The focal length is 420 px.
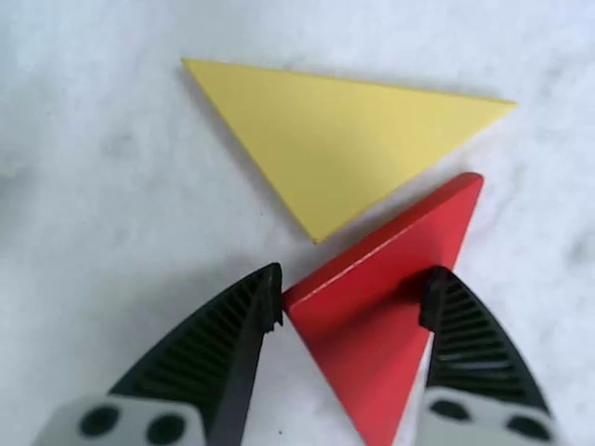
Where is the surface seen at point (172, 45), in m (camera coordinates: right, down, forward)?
(-0.040, -0.058, 0.143)

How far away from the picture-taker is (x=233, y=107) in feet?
0.447

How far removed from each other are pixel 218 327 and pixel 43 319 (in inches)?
3.75

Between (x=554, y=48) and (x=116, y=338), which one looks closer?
(x=554, y=48)

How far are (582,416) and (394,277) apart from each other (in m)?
0.081

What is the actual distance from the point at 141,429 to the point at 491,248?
114 millimetres

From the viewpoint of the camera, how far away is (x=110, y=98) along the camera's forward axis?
147mm

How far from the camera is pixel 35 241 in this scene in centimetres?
15.6

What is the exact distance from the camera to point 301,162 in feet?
0.442

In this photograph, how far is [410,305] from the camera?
0.440 ft

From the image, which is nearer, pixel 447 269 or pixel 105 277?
pixel 447 269

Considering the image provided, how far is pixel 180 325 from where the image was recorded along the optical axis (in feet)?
0.332

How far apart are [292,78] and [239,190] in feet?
0.135

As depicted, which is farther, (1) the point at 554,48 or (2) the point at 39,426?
(2) the point at 39,426

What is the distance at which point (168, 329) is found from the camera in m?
0.155

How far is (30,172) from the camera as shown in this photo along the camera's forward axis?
0.154m

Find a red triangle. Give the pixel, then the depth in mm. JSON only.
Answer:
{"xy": [372, 311], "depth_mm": 130}

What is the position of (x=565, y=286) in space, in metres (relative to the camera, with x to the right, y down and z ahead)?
(0.087, 0.022, 0.135)
